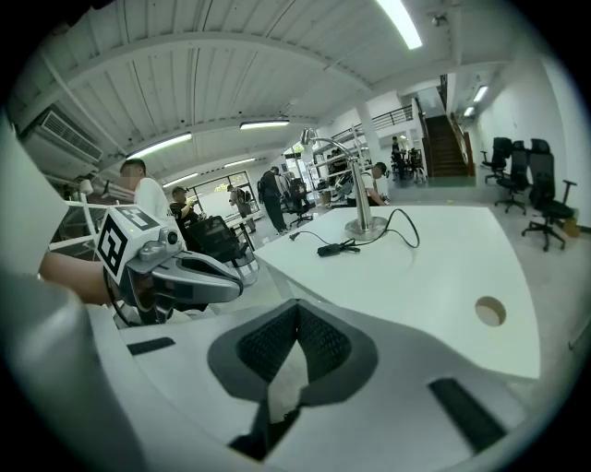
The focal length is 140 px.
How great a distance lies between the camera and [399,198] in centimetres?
293.1

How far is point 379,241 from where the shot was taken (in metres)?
0.372

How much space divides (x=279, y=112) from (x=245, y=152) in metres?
1.984

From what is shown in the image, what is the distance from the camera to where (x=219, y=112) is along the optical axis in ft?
6.621

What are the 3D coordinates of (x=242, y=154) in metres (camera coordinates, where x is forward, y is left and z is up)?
(4.182, 1.795, 2.646)

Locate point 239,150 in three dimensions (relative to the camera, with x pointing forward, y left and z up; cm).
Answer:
(411.3, 188.1, 276.0)

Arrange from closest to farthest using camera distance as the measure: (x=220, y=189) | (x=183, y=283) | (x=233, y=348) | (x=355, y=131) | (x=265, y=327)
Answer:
1. (x=233, y=348)
2. (x=265, y=327)
3. (x=183, y=283)
4. (x=355, y=131)
5. (x=220, y=189)

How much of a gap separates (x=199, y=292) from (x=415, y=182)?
15.704ft

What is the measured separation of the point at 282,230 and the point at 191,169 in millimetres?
3691

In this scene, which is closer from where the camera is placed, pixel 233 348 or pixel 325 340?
pixel 233 348

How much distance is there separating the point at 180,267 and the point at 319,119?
15.581 ft

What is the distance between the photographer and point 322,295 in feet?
0.872

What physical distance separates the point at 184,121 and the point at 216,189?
122.77 inches

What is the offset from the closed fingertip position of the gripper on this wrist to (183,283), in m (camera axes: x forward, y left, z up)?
(0.007, 0.106, 0.002)

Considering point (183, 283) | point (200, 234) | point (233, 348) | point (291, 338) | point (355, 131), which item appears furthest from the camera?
point (355, 131)

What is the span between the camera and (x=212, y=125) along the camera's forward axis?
7.382ft

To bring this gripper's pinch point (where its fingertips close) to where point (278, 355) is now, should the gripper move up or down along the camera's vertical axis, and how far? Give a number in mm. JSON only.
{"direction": "down", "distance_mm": 29}

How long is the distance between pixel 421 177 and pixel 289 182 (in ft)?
11.960

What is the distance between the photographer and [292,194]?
3.385 m

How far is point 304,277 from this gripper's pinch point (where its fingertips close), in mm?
242

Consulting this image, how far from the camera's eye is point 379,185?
3.046 meters

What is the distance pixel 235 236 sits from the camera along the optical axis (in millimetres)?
1660

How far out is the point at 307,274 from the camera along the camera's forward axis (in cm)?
35.1

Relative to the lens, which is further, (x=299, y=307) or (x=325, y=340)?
(x=299, y=307)

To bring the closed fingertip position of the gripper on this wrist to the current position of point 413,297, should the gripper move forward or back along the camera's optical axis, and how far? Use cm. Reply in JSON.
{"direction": "forward", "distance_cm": 7.3}

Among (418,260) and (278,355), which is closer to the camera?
(278,355)

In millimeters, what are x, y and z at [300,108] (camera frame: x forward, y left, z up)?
(2731, -117, 3034)
